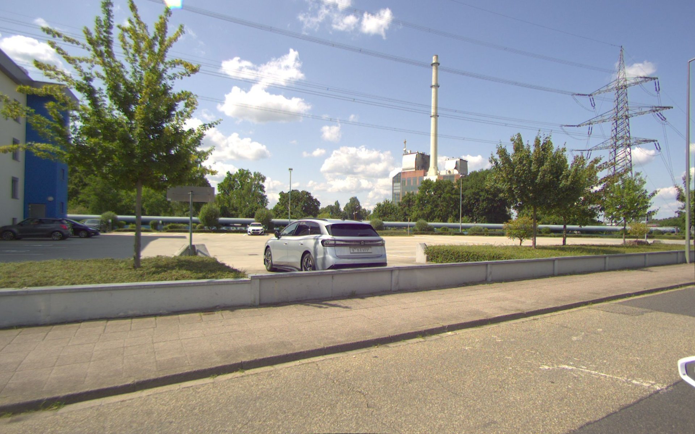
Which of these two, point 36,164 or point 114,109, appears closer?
point 114,109

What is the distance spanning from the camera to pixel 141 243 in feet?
65.5

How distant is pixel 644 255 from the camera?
45.9 feet

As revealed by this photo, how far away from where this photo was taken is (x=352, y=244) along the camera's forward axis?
7.97 m

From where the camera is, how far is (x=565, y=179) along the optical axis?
1219 cm

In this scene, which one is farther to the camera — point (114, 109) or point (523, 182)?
point (523, 182)

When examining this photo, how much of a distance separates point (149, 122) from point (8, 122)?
104 feet

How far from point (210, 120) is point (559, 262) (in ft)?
34.3

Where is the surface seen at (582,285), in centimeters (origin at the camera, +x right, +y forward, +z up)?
(572, 876, -156)

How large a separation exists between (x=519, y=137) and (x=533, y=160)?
1305mm

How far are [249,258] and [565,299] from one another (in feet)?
34.6

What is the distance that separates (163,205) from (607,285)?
63.1m

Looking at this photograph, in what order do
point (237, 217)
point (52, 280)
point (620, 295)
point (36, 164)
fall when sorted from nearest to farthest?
point (52, 280) < point (620, 295) < point (36, 164) < point (237, 217)

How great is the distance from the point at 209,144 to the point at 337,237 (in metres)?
3.54

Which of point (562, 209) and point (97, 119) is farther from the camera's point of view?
point (562, 209)

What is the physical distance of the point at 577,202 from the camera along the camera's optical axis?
17.1 metres

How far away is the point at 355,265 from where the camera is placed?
791 centimetres

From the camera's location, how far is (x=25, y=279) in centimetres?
498

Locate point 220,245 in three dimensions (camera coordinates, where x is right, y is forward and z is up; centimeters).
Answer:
(-765, 2102, -144)

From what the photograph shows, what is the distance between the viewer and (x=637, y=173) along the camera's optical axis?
20.0 metres

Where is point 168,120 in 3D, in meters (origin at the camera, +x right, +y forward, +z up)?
(-3.67, 7.18, 1.92)

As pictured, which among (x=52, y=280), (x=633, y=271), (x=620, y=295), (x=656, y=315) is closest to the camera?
(x=52, y=280)

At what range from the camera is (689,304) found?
23.4ft
